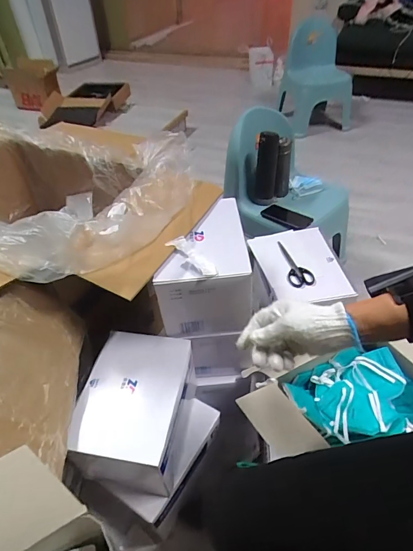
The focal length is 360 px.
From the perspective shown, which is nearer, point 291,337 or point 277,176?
point 291,337

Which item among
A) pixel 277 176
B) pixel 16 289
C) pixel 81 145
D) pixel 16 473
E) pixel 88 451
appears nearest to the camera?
pixel 16 473

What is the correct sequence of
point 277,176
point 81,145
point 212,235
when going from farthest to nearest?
point 277,176 → point 81,145 → point 212,235

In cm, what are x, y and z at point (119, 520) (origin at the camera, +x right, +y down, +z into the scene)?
(-20.3, 57.2, 83.8)

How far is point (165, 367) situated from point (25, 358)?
26.6 centimetres

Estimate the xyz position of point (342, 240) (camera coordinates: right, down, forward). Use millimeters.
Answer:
(529, -135, 1397)

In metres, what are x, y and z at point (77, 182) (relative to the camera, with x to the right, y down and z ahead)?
(-0.413, -0.296, 1.147)

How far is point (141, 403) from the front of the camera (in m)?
0.702

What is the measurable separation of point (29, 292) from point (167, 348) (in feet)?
1.001

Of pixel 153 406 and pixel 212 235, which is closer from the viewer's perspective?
pixel 153 406

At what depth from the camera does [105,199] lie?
3.797 ft

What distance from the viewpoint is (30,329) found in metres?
0.673

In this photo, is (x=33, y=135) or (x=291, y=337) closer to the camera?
(x=291, y=337)

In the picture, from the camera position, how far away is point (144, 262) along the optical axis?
0.728m

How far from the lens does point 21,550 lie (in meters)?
0.383

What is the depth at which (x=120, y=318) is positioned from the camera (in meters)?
1.106

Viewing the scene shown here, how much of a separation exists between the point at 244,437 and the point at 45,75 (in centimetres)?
246.6

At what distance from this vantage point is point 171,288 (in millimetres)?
703

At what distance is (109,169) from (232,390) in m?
0.700

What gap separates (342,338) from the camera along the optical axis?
472 mm

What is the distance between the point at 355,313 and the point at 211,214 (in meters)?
0.462

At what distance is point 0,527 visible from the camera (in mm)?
390

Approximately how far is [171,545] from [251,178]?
1072mm
